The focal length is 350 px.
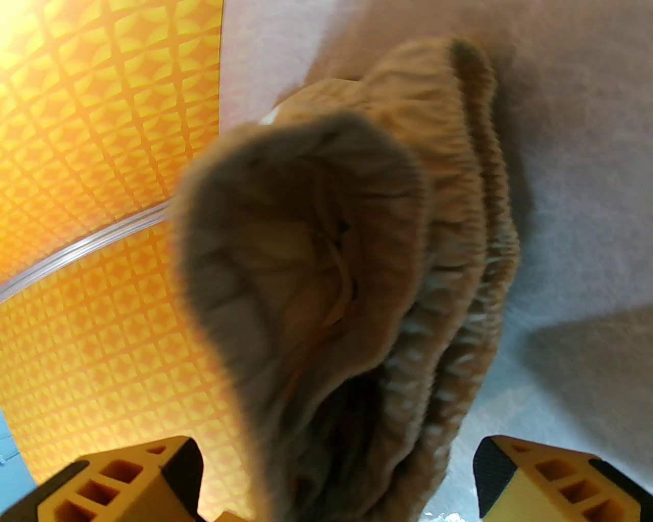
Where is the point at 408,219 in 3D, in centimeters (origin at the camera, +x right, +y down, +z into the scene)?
(1.8, -1.2, 7.3)

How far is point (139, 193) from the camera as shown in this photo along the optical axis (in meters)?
0.650

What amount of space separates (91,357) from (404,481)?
828 mm

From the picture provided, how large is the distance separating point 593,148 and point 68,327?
91.9 centimetres

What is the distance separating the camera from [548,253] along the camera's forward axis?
0.253 ft

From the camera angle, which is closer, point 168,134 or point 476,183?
point 476,183

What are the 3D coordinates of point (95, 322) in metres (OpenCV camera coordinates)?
(-0.553, 0.109, 0.666)

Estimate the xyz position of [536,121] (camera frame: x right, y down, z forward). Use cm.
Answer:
(5.2, -3.8, 6.5)

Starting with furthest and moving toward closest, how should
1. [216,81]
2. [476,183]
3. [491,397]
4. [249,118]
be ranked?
[216,81] > [249,118] > [491,397] > [476,183]

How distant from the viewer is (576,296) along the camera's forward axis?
0.233ft

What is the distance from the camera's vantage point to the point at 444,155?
72mm

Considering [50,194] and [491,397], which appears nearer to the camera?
[491,397]

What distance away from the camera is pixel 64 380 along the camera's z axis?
24.23 inches

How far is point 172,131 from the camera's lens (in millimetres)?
505

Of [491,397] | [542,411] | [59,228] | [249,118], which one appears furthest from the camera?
[59,228]

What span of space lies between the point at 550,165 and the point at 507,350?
0.215 ft

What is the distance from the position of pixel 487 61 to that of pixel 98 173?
642 mm

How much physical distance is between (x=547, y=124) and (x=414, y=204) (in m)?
0.041

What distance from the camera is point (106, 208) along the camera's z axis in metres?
0.627

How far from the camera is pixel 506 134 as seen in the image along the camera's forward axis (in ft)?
0.250

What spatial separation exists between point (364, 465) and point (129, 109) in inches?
20.78

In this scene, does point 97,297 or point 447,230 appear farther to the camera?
point 97,297

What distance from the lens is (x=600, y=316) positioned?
0.211 feet
